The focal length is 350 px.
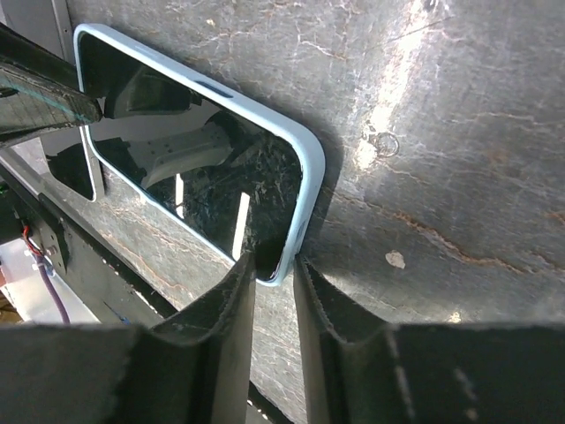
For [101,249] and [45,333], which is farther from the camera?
[101,249]

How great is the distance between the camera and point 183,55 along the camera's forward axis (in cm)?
14.7

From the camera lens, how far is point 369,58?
0.10 meters

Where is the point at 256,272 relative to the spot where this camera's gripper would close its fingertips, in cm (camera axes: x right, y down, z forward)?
(-0.9, 0.6, 0.3)

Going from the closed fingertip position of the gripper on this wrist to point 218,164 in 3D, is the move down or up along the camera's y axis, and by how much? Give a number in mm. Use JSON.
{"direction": "up", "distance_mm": 41}

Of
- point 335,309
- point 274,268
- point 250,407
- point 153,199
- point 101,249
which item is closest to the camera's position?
point 335,309

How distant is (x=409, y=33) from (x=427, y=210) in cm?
5.1

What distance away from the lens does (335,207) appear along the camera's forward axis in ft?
0.42

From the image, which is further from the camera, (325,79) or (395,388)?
(325,79)

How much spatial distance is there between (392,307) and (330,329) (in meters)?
0.07

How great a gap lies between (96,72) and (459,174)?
0.573ft

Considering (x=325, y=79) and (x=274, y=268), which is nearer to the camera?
(x=325, y=79)

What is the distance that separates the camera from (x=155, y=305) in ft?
0.91

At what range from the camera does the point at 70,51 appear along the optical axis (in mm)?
198

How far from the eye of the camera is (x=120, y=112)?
17.6 cm

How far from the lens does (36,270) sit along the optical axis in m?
0.52

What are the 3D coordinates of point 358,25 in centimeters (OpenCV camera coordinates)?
(2.3, -5.4, 9.9)

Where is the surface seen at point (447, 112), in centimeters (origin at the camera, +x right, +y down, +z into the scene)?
(4.5, -2.7, 9.3)

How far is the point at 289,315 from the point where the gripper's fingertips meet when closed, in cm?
3.9

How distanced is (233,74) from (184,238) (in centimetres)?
10.8

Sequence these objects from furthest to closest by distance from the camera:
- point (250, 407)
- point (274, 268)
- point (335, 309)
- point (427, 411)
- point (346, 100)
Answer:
point (250, 407)
point (274, 268)
point (346, 100)
point (335, 309)
point (427, 411)

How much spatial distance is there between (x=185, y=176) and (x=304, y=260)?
0.07m

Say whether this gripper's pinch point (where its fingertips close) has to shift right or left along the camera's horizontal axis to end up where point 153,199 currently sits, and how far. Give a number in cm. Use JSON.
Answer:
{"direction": "left", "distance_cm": 6.8}

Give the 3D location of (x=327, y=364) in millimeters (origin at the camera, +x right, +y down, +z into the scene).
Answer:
(9, 29, 67)

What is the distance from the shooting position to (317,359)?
8.4 cm

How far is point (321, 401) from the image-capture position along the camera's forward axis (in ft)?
0.25

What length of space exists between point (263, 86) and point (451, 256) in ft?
0.29
